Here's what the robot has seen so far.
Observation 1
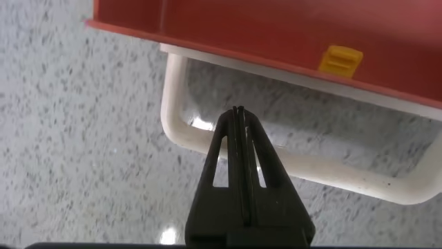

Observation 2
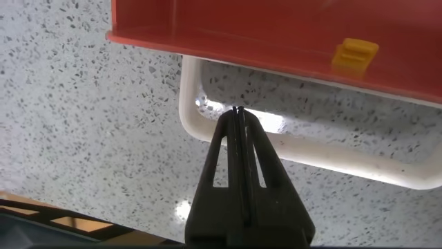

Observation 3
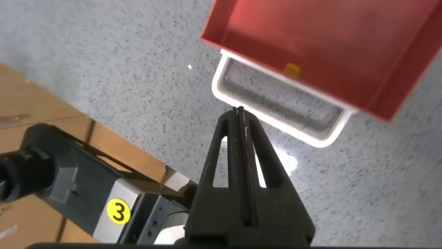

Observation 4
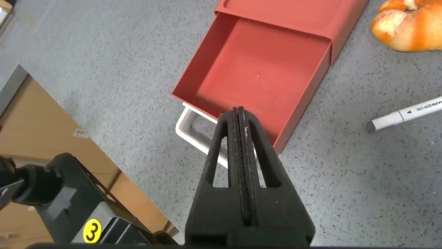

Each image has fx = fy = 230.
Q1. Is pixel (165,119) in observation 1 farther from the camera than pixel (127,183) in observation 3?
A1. no

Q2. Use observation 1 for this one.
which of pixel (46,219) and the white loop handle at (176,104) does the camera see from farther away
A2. pixel (46,219)

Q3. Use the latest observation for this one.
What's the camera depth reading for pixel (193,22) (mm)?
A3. 490 millimetres

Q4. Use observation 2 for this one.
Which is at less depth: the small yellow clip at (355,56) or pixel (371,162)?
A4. the small yellow clip at (355,56)

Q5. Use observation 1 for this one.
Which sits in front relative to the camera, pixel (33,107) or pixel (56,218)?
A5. pixel (33,107)

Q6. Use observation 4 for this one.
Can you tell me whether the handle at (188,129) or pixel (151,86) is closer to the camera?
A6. the handle at (188,129)

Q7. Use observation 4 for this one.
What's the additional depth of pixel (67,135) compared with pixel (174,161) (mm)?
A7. 662 millimetres

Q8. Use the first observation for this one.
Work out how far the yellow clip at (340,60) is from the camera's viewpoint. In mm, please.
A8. 127 millimetres

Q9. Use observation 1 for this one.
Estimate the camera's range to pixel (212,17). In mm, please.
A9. 136 millimetres

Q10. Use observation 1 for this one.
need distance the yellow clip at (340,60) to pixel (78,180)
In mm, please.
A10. 217 millimetres

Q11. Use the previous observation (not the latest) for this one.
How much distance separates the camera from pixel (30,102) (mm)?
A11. 933 millimetres

